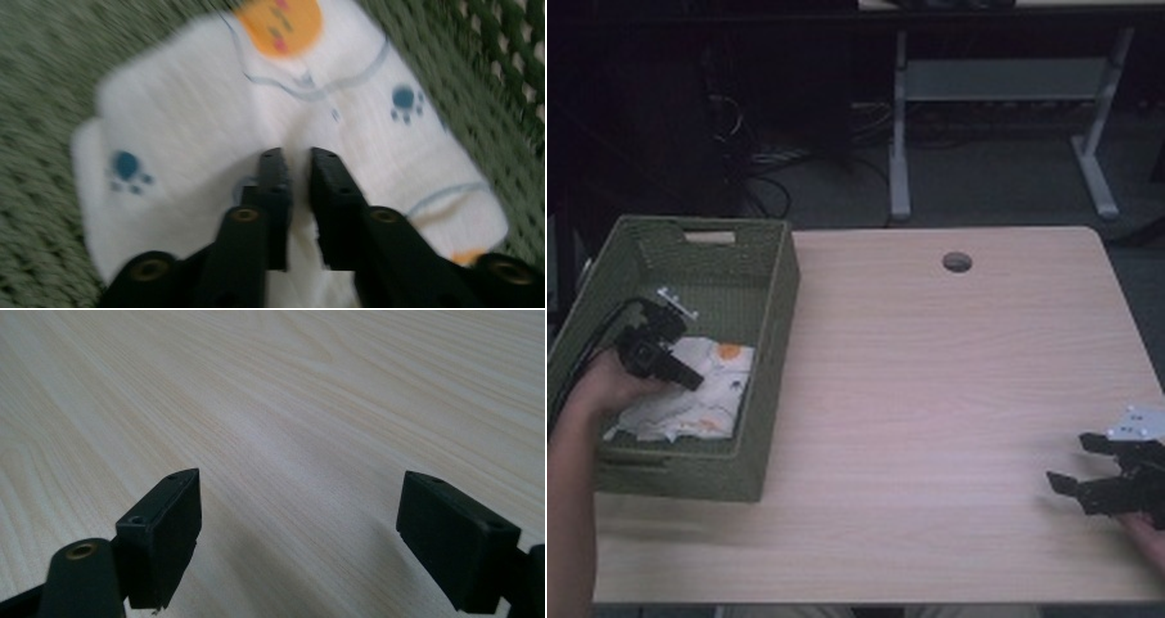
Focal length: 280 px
| the printed white cloth at pixel (x=257, y=129) z-depth | 10 cm |
| the spot at pixel (x=384, y=99) depth from viewpoint | 12 cm |
| distance the spot at pixel (x=446, y=68) to the printed white cloth at pixel (x=257, y=129) | 10 cm |
